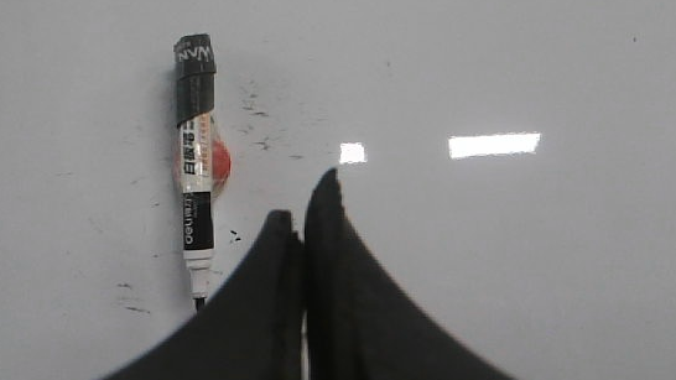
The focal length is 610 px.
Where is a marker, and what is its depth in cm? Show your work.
Position in the image: (193, 100)
Edges: (195, 35), (195, 301)
Size in the image = 301 − 35 = 266 px
Physical size ≈ 13.2 cm
Distance from the camera = focal length × physical size / size in the image = 610 × 13.2 / 266 = 30.3 cm
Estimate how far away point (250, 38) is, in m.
0.34
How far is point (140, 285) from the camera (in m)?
0.32
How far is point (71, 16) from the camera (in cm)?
33.7
